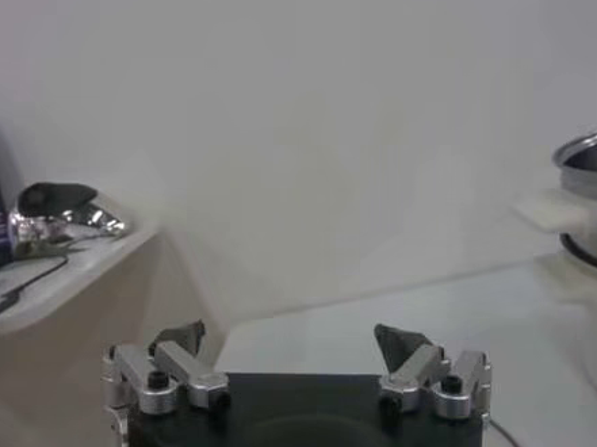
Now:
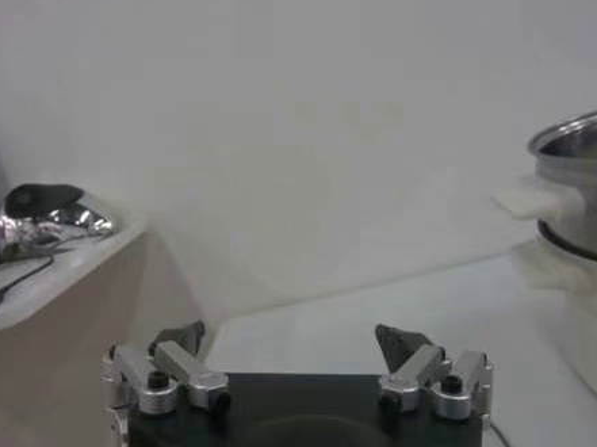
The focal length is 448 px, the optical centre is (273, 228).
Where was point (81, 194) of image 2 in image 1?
[95, 194]
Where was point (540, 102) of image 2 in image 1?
[559, 113]
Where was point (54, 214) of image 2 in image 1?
[67, 214]
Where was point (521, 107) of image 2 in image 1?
[540, 118]
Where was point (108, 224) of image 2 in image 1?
[121, 224]
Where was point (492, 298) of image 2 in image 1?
[507, 309]
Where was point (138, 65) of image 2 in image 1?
[155, 67]
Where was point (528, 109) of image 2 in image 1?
[547, 119]
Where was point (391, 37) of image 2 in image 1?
[410, 44]
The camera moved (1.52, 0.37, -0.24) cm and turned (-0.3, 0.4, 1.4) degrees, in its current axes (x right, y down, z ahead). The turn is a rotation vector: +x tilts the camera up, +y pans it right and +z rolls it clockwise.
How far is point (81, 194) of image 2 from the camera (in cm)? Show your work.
Match in image 1: (95, 194)
Lens distortion: small
Without the rotation = (95, 194) rotated by (0.3, -0.4, -1.4) degrees = (90, 196)
Parallax in x = 90 - 81 = 9 px, too small to triangulate
Estimated depth: about 71.1 cm
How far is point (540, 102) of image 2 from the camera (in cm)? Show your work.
Match in image 1: (559, 113)
Lens distortion: small
Without the rotation = (559, 113) rotated by (0.3, -0.4, -1.4) degrees = (552, 104)
Parallax in x = 552 - 540 = 12 px
Pixels from centre = 552 - 273 = 279 px
Depth = (focal length * move right - pixels from centre * move ahead) / parallax = (448 * 1.52 - 279 * (-0.24)) / 12 = (680.96 - (-66.96)) / 12 = 747.92 / 12 = 62.3 cm
